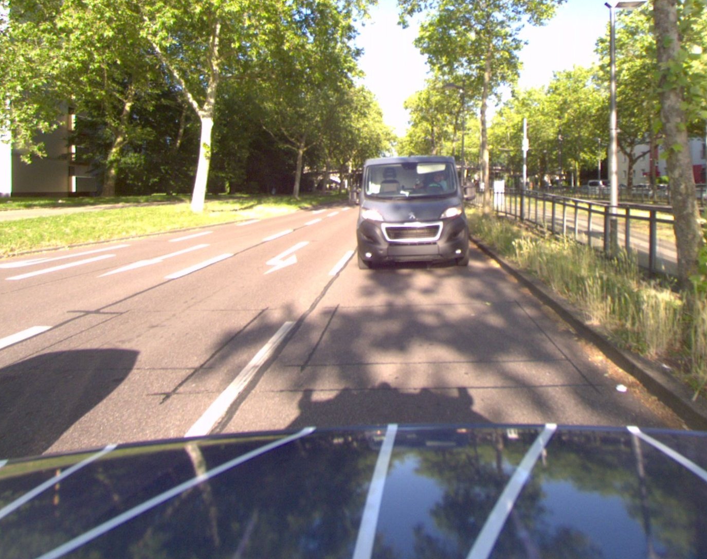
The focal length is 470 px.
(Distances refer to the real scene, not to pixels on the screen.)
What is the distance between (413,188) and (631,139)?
46253mm

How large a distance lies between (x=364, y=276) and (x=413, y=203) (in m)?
1.62

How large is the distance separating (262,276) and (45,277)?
4.53 meters

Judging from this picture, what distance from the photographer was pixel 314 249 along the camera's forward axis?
1318 cm

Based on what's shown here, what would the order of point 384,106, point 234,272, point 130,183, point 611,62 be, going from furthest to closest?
point 384,106, point 130,183, point 234,272, point 611,62

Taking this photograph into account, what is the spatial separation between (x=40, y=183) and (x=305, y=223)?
29638 millimetres

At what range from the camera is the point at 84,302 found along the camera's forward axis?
799cm

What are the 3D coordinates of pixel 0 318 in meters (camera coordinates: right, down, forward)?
(-4.93, 0.47, 7.25)

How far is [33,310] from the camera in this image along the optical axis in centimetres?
762

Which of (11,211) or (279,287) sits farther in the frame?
(11,211)

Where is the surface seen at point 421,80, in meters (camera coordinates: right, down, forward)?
(3.97, -11.47, 25.50)

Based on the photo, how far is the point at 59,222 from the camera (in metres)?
17.0

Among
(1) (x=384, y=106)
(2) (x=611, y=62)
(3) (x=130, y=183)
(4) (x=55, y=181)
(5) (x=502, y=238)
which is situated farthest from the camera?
(1) (x=384, y=106)

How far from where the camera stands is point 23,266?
11.7m

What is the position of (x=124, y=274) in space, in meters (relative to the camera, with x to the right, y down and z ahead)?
(-4.70, -0.17, 10.28)

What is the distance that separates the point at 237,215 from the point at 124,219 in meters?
5.65

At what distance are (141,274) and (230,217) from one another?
1319 centimetres

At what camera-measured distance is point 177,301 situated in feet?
25.7

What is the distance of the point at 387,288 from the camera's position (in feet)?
25.7

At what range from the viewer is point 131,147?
37.5m

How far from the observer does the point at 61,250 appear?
44.8 ft

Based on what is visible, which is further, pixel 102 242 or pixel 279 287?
pixel 102 242
